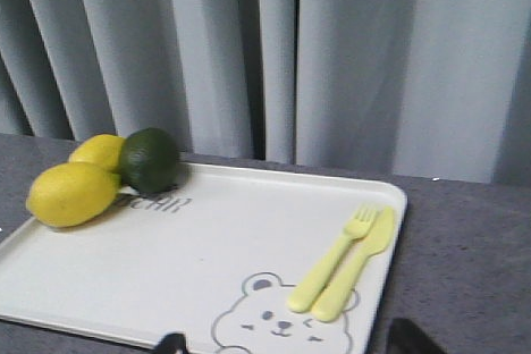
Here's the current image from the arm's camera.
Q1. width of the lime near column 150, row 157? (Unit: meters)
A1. 0.064

